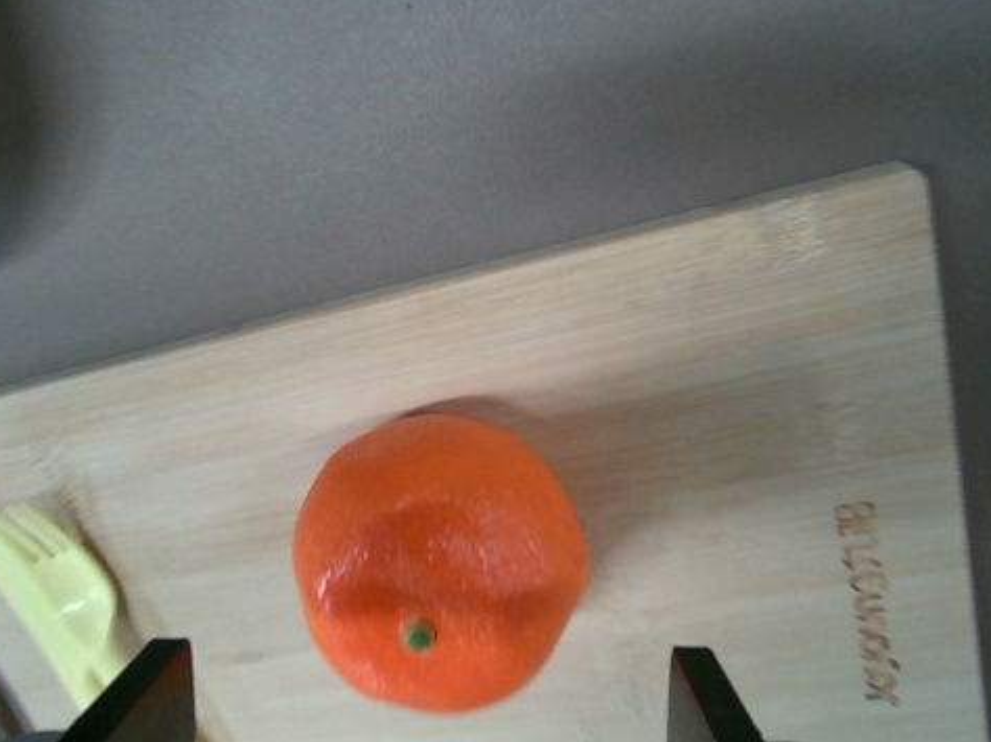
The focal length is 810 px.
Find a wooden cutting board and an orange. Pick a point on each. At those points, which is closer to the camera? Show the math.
Wooden cutting board: pixel (730, 385), depth ≈ 21.4 cm
Orange: pixel (442, 552), depth ≈ 18.4 cm
Compare the depths: 18.4 < 21.4
Closer to the camera: orange
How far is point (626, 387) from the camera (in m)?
0.22
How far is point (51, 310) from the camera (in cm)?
25.2
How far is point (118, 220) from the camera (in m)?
0.24
